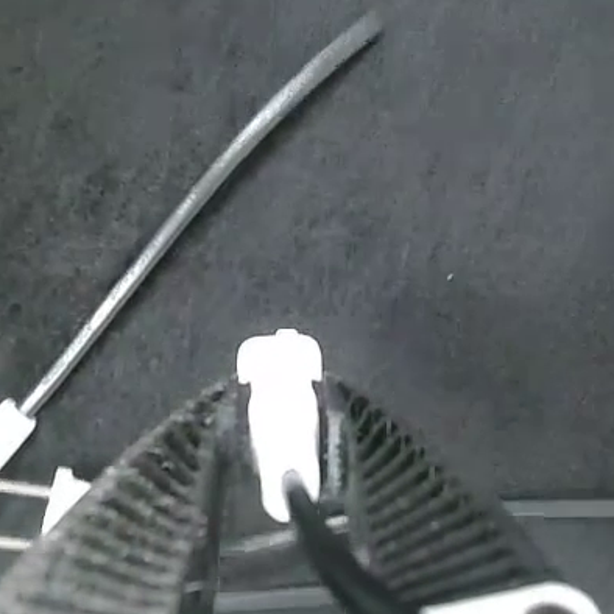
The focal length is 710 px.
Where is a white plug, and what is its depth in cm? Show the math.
Pixel: (279, 363)
Endpoints: (250, 425), (318, 425)
Apparent size = 318 - 250 = 68 px
Physical size ≈ 1.2 cm
Depth = focal length × physical size / apparent size = 710 × 1.2 / 68 = 12.5 cm
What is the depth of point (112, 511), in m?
0.094
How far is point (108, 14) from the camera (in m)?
0.166
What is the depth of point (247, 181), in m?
0.175
